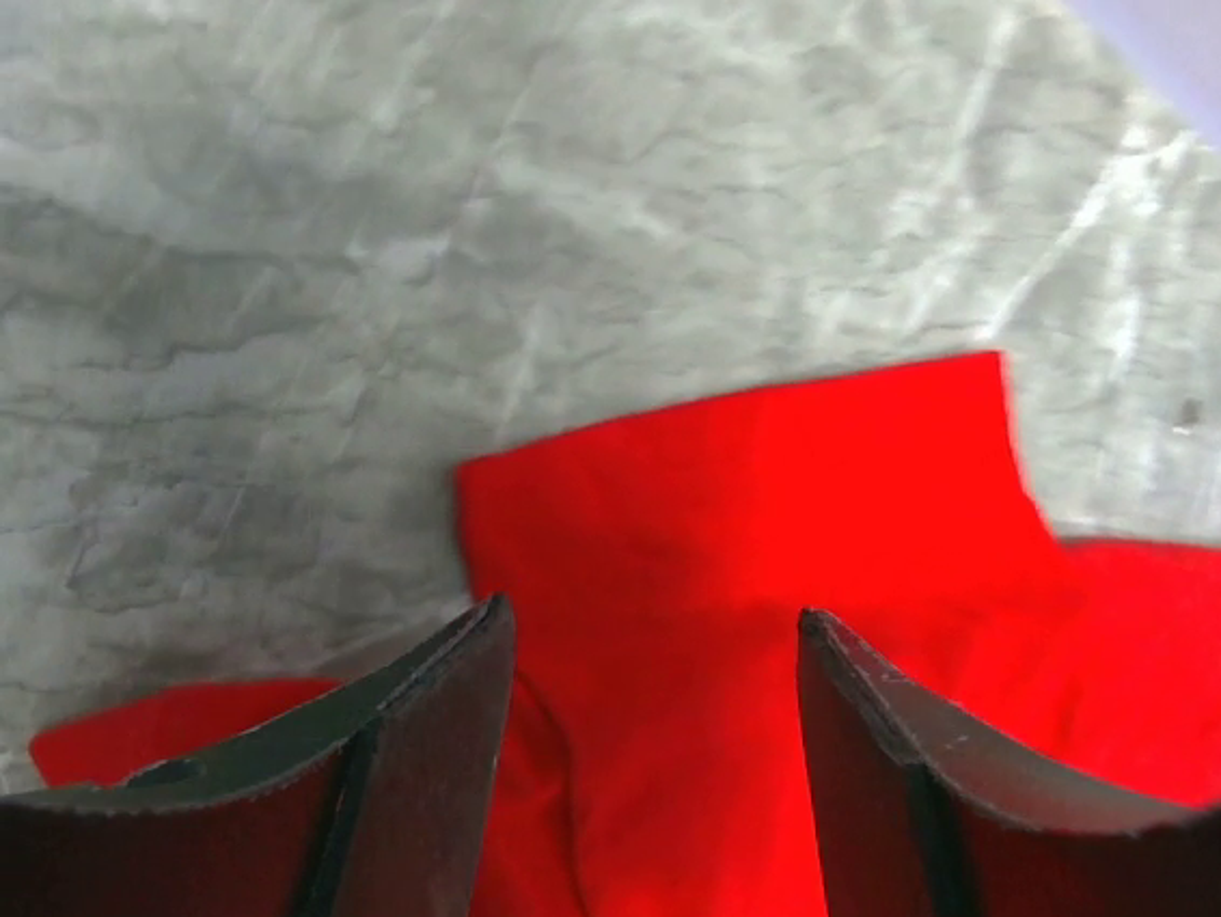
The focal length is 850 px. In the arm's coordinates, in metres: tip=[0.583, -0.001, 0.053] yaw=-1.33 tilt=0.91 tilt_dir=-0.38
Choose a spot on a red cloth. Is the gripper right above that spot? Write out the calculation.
Red cloth: pixel (659, 544)
Going straight down, the gripper lands at: (568, 586)
Offset right in the image ≈ 0.022 m
Offset up in the image ≈ 0.006 m
Image right, in the arm's axes = (cos(yaw), sin(yaw)) = (cos(-1.33), sin(-1.33)) = (0.238, -0.971)
Image up, in the arm's axes = (-sin(yaw), cos(yaw)) = (0.971, 0.238)
Move = offset right × image right + offset up × image up = 0.022 × (0.238, -0.971) + 0.006 × (0.971, 0.238) = (0.011, -0.020) m
Target = tip + move = (0.583, -0.001) + (0.011, -0.020) = (0.594, -0.021) m
Distance to move = √(0.011² + (-0.020)²) = 0.023 m
Lined up (within 0.02 m)? 0.023 ≥ 0.02, so no
